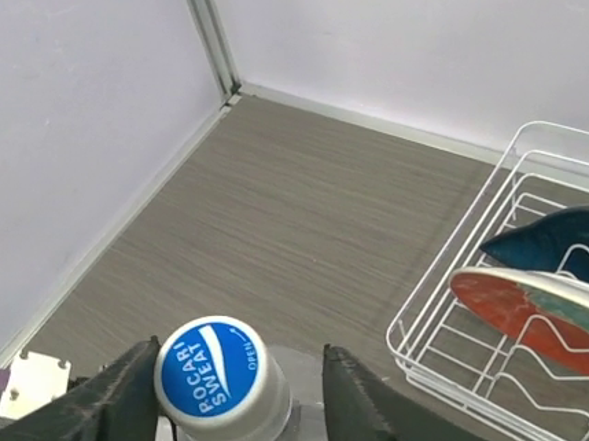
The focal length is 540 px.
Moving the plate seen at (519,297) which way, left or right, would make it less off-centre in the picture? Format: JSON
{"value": "left"}
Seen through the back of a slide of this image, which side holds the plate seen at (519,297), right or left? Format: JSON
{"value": "left"}
